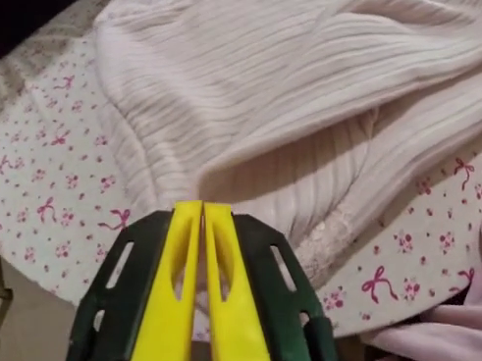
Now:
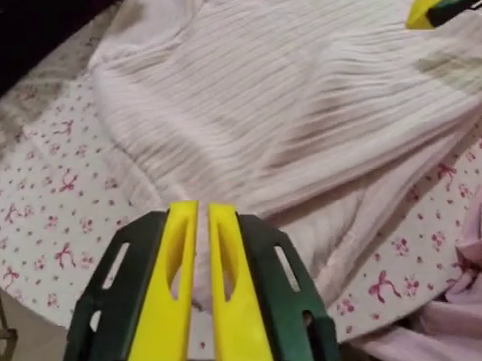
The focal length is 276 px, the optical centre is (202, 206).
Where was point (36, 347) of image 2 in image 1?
[30, 309]
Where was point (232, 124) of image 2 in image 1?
[231, 88]
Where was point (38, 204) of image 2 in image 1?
[29, 157]
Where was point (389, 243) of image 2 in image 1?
[391, 236]
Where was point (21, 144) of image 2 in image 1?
[21, 98]
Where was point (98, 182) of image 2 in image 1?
[89, 138]
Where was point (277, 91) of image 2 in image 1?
[284, 59]
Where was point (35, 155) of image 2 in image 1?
[33, 109]
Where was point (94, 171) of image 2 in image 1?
[87, 126]
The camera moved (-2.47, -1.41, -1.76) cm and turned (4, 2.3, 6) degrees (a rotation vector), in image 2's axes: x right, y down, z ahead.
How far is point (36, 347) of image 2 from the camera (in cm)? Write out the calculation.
Match in image 1: (30, 309)
Lens distortion: too large to triangulate
Depth ≈ 103.1 cm
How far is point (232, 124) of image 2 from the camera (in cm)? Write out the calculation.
Match in image 1: (231, 88)
Lens distortion: too large to triangulate
Depth ≈ 28.8 cm
